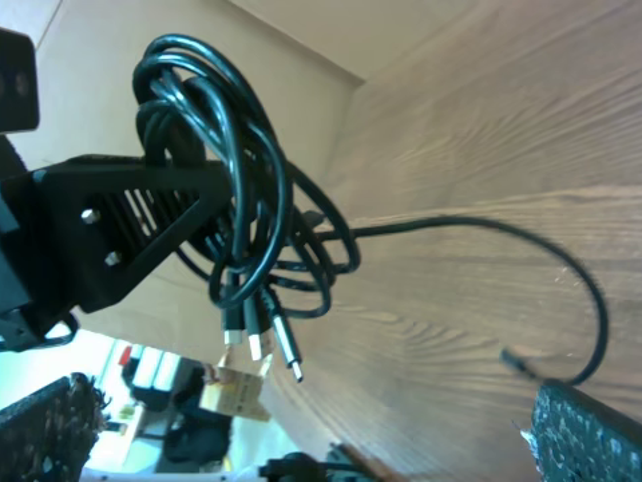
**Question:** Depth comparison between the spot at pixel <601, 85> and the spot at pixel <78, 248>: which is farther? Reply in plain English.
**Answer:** The spot at pixel <601, 85> is further away.

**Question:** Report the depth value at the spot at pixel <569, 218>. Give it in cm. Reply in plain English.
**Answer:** Around 42.5 cm.

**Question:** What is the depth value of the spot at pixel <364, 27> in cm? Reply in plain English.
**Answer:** Estimated at 88.5 cm.

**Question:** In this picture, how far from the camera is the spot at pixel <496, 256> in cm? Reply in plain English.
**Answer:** About 49.3 cm.

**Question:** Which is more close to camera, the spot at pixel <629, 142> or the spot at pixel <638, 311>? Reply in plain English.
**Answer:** The nearer one is the spot at pixel <638, 311>.

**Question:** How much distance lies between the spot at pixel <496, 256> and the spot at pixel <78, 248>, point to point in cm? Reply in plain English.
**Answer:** It comes to 43.3 cm.

